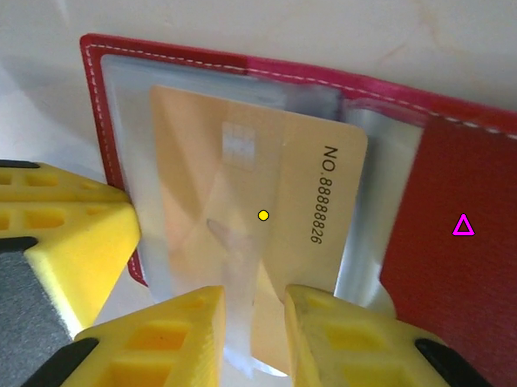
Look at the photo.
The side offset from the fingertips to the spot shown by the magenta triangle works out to 0.039 metres to the right.
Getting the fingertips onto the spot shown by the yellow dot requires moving 0.001 metres to the right, 0.023 metres up and 0.009 metres forward.
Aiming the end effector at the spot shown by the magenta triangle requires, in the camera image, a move up.
